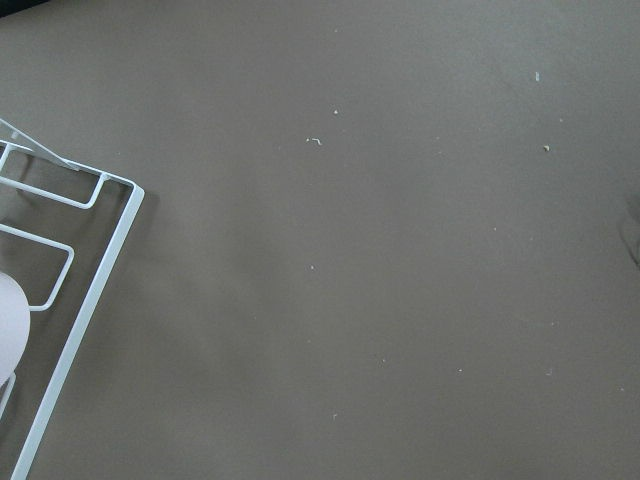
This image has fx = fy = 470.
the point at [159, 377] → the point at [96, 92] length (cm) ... 21.7
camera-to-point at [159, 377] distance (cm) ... 30.2
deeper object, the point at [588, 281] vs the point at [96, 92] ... point at [96, 92]
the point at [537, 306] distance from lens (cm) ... 29.9
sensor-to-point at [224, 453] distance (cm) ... 29.0
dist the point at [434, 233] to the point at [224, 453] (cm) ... 19.6
